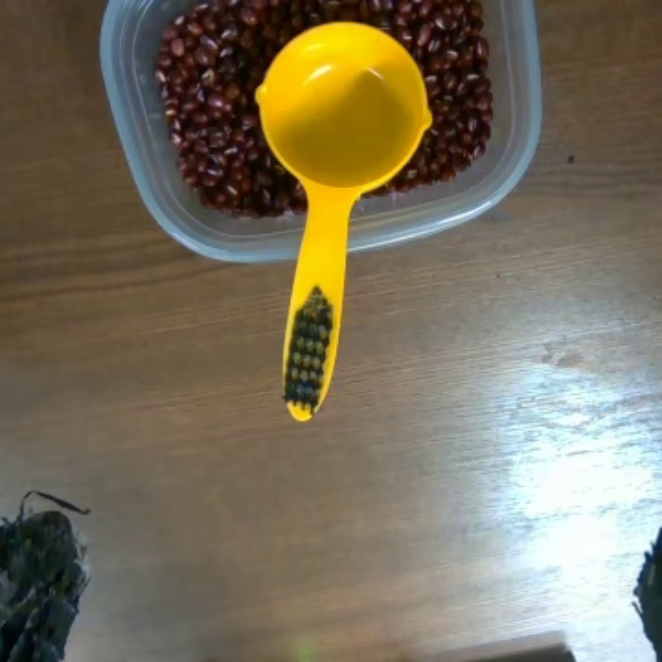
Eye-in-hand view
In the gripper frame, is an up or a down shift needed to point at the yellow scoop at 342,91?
For pointing at the yellow scoop at 342,91, the required vertical shift in the gripper frame is up.
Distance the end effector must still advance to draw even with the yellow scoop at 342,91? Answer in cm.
To be level with the yellow scoop at 342,91, the gripper must still advance 18.3 centimeters.
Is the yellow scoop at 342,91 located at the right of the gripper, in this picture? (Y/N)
N
